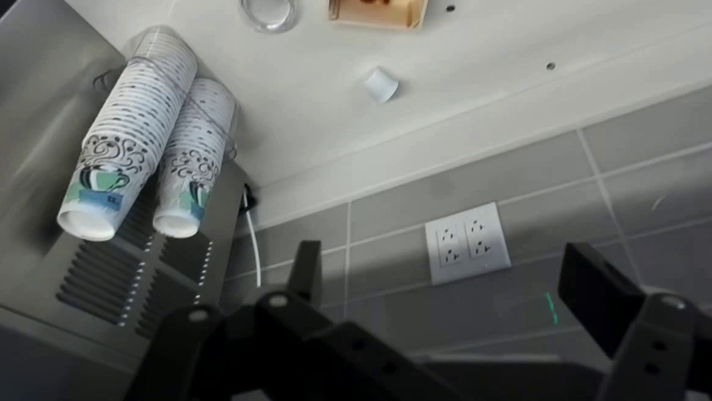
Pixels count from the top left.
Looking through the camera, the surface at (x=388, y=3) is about 62.6 cm away.
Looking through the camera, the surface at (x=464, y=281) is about 64.0 cm away.
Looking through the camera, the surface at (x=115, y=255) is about 60.6 cm away.
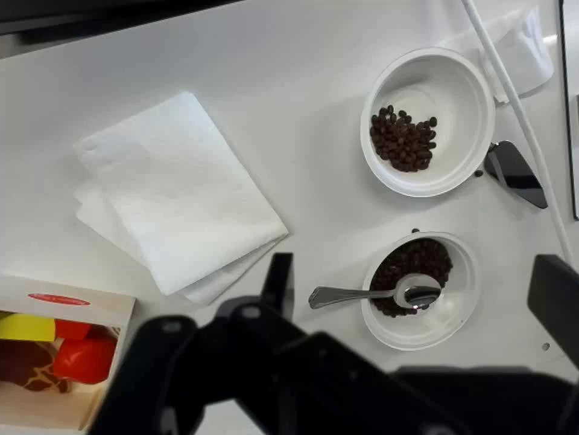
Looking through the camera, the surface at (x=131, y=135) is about 45.4 cm away.
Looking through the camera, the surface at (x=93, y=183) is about 46.2 cm away.
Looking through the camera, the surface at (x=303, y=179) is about 50.4 cm away.
